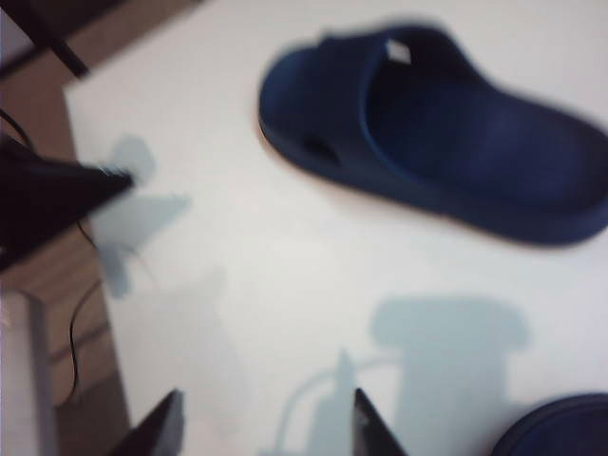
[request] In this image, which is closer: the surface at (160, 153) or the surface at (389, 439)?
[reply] surface at (389, 439)
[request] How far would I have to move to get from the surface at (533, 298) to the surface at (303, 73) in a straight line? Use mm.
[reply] 214
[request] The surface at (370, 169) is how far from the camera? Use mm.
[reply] 289
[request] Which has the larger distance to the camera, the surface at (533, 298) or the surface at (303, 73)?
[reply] surface at (303, 73)
